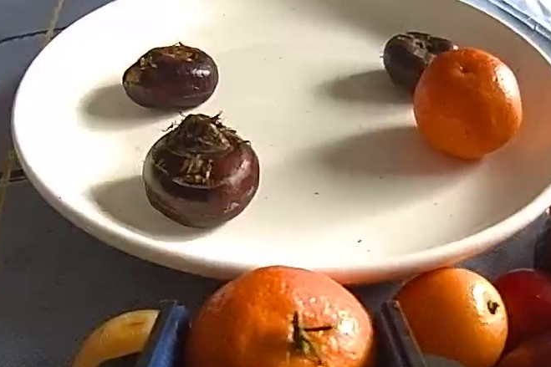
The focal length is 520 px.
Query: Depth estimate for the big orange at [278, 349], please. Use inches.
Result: 3.8
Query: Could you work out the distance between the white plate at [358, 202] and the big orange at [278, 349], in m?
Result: 0.104
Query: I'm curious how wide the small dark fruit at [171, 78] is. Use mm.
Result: 45
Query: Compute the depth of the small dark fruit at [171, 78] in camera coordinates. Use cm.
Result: 23.1
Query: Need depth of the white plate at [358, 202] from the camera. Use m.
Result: 0.193
